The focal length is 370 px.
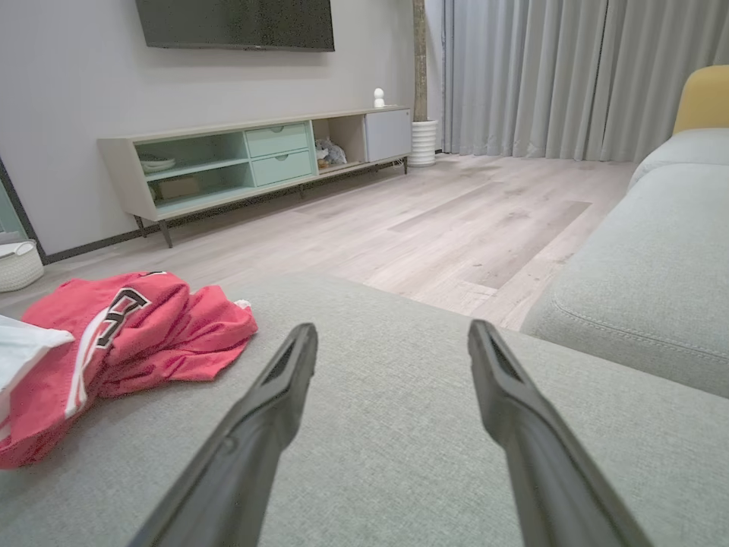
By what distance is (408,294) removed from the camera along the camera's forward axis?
1.242 meters

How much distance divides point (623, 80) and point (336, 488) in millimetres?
3681

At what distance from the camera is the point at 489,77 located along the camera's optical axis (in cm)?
350.7

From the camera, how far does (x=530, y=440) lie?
0.221 feet

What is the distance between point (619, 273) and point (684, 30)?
323.5 centimetres

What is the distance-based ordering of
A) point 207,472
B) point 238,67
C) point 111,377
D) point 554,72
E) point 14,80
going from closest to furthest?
point 207,472 → point 111,377 → point 14,80 → point 238,67 → point 554,72

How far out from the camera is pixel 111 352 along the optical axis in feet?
1.008

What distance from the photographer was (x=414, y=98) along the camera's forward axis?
3.301 metres

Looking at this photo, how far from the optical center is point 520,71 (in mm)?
3318

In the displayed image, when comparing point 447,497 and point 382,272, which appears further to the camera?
point 382,272

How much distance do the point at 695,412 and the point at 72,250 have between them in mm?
2361

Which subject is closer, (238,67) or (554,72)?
(238,67)

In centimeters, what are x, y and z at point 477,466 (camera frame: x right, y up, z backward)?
(6.9, -11.8, -21.6)

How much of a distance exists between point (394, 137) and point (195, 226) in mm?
1580

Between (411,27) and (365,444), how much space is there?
3.731m

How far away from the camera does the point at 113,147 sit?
1.794 metres

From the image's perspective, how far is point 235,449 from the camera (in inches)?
2.62

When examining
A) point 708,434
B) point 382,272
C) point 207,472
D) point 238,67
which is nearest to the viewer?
point 207,472

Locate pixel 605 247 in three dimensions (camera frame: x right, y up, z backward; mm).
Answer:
(392, 43, -588)

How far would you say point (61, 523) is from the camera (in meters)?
0.223

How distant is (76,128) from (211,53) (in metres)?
0.811

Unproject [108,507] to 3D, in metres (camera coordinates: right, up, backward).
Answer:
(-0.160, -0.146, -0.227)

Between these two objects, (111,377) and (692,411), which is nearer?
(692,411)
